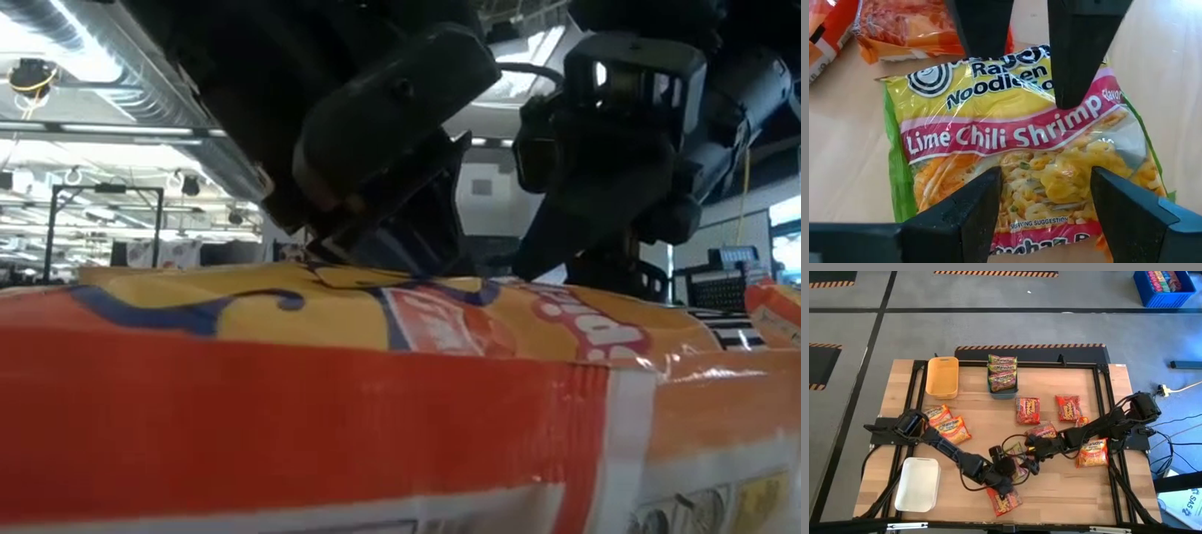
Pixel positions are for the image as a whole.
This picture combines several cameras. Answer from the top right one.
How far is the green-edged Lime Chili Shrimp packet @ 1021,146 from me, looking through this camera?
Answer:
0.118 m
Quick one: lateral offset from the jaws to the green-edged Lime Chili Shrimp packet @ 1021,146?
Answer:
left: 0.011 m
How far up or down in the gripper frame must the TCP shift to be aligned with the green-edged Lime Chili Shrimp packet @ 1021,146?
Answer:
up: 0.009 m
